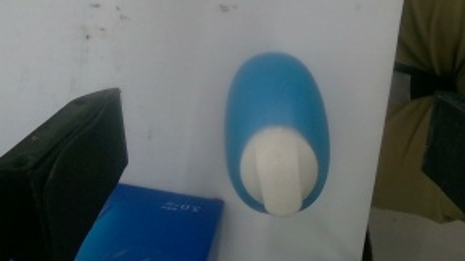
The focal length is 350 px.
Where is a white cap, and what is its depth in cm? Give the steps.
Position in the image: (279, 167)
Edge pixels: (250, 139), (306, 195)
Span in pixels = √((306 − 250)² + (195 − 139)²) = 79 px
Physical span ≈ 3.4 cm
Distance from the camera = focal length × physical span / span in pixels = 350 × 3.4 / 79 = 15.1 cm
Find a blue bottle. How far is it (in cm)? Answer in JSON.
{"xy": [274, 116], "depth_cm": 16.7}
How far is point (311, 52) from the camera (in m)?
0.33
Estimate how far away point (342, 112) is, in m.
0.33
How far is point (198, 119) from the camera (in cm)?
34.0
